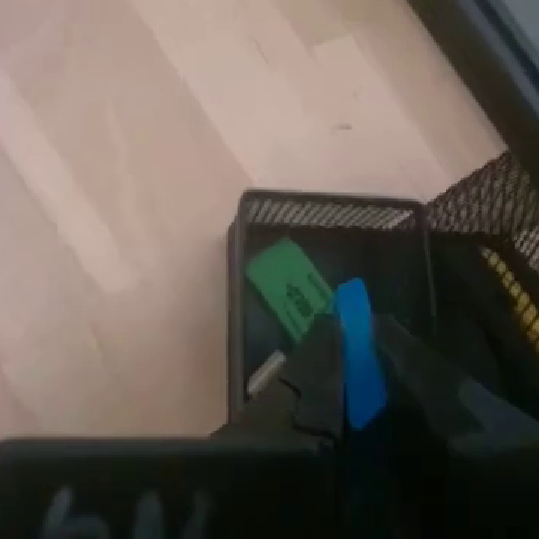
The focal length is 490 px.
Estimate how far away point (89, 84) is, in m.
0.16
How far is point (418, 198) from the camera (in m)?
0.18
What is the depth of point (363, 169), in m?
0.18
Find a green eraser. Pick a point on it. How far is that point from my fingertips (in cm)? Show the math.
Where the fingertips would meet: pixel (347, 348), depth ≈ 10.9 cm
Green eraser: pixel (283, 276), depth ≈ 15.2 cm
Ahead = object depth - fingertip depth = 15.2 - 10.9 = 4.3 cm
Right of the fingertips ≈ -1.6 cm
Down from the fingertips ≈ -1.5 cm
Distance = √(ahead² + right² + down²) = √(4.3² + (-1.6)² + (-1.5)²) = 4.8 cm
